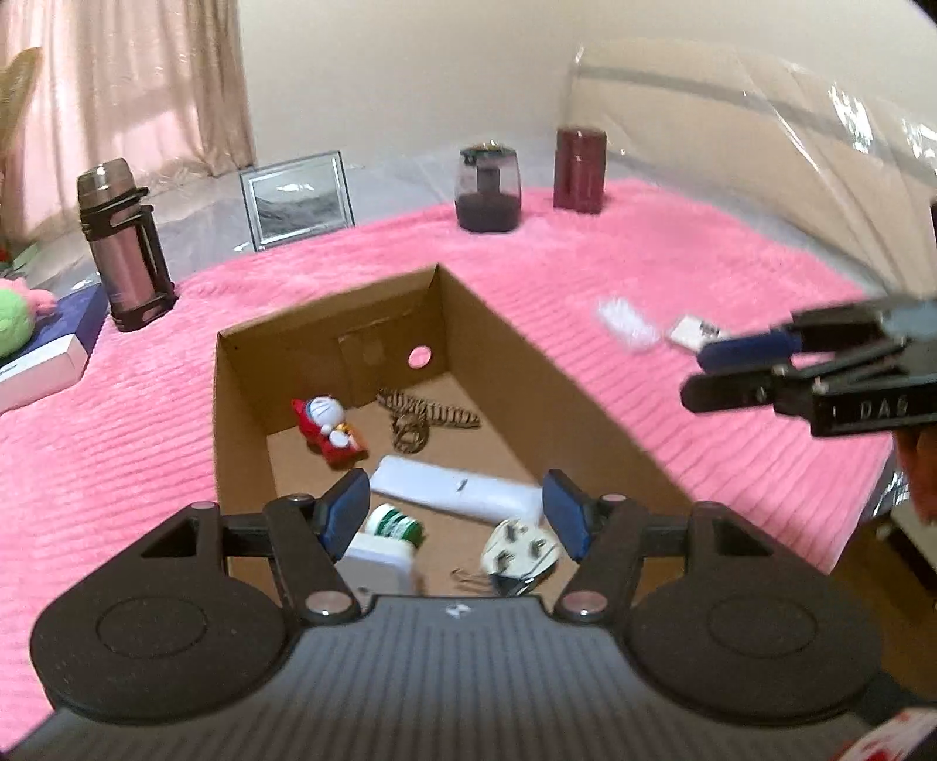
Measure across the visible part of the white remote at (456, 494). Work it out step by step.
True size ~ 3.7 cm
Edges: (452, 514), (462, 470)
Size in the image = sqrt((462 - 452)**2 + (514 - 470)**2) = 45 px
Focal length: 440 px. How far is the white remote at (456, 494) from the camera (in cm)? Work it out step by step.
Distance from the camera = focal length * true size / size in the image = 440 * 3.7 / 45 = 36.2 cm
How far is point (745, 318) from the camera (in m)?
0.547
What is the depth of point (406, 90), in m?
1.241
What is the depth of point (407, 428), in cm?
39.9
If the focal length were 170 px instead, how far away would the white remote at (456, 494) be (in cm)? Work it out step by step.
Distance from the camera = focal length * true size / size in the image = 170 * 3.7 / 45 = 14.0 cm
